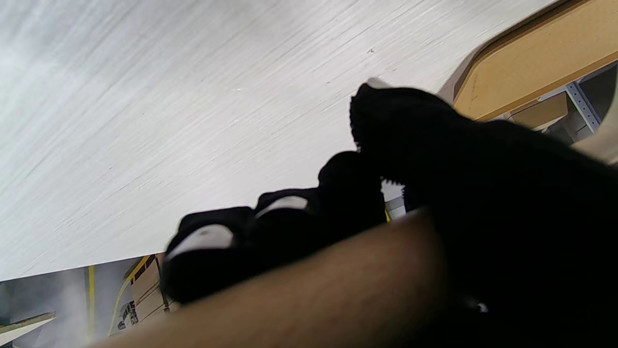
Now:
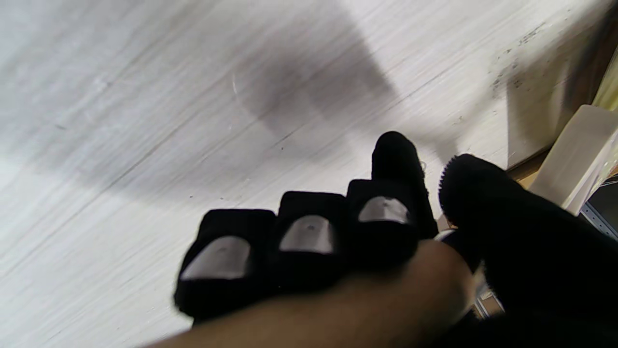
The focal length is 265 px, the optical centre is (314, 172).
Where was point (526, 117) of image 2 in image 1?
out of view
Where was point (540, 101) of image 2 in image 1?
out of view
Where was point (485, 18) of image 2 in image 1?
out of view
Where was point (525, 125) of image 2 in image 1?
out of view
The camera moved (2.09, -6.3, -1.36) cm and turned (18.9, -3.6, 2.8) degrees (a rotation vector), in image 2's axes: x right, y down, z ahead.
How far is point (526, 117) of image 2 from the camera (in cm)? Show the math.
Same point in image 1: out of view, so can't triangulate
Depth by eye ≈ 18.2 cm
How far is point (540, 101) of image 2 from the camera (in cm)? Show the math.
Same point in image 1: out of view, so can't triangulate
Depth by eye ≈ 17.3 cm
